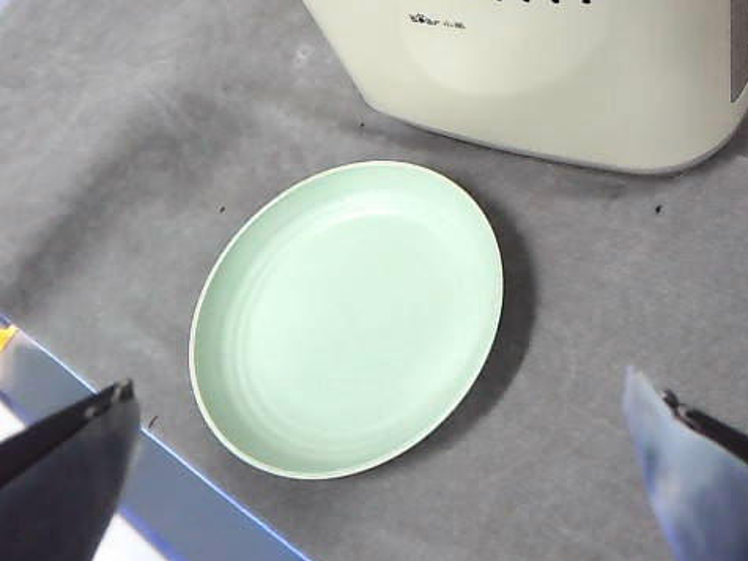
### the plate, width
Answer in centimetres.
19.5 cm, roughly.

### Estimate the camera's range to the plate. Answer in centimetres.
I'd estimate 42.2 cm.

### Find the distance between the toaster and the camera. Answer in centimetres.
I'd estimate 30.4 cm.

